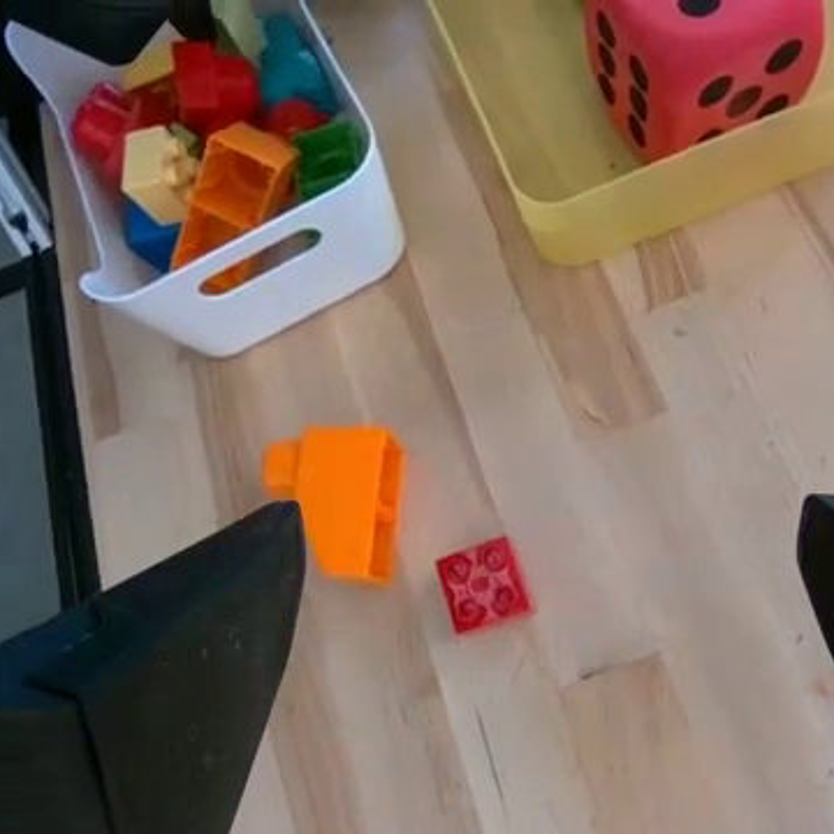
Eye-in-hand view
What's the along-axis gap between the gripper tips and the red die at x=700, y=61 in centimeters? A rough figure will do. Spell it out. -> Twenty-four centimetres
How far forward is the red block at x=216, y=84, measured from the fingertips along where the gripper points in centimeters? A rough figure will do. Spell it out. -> Thirty centimetres
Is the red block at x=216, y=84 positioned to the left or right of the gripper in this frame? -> Left
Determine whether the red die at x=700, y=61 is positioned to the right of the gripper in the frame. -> Yes
